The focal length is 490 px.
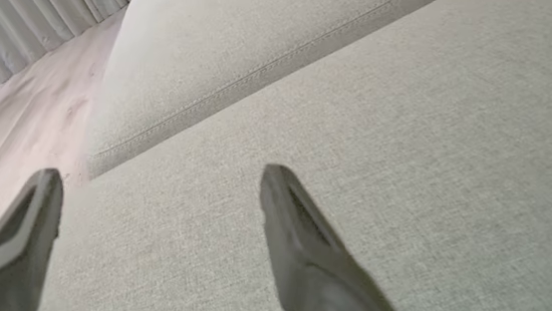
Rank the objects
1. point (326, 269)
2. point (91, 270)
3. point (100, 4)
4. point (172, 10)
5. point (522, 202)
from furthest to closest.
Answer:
point (100, 4) → point (172, 10) → point (91, 270) → point (522, 202) → point (326, 269)

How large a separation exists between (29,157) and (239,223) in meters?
1.778

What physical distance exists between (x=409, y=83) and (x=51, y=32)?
148.06 inches

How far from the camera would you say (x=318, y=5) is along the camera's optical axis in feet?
2.079

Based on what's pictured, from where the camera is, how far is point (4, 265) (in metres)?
0.072

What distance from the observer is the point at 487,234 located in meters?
0.235

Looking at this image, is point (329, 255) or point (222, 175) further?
point (222, 175)

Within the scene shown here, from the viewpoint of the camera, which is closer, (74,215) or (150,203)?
(150,203)

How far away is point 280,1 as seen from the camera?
678 millimetres

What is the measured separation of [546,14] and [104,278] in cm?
33.3

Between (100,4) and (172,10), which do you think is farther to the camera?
(100,4)

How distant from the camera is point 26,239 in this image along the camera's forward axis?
7.8cm

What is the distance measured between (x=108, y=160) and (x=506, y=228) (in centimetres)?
51.0

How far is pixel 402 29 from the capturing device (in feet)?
1.452

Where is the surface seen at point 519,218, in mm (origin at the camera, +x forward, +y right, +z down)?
(236, 100, 27)

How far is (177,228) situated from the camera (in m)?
0.320

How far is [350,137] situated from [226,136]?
117 mm

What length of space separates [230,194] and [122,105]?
1.351ft

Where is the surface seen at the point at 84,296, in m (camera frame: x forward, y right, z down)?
(0.302, -0.123, 0.092)

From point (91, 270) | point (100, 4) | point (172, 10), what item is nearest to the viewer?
point (91, 270)

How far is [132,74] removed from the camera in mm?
744

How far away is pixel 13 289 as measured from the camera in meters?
0.072

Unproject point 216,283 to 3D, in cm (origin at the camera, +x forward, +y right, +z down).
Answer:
(26.8, -3.2, 6.9)
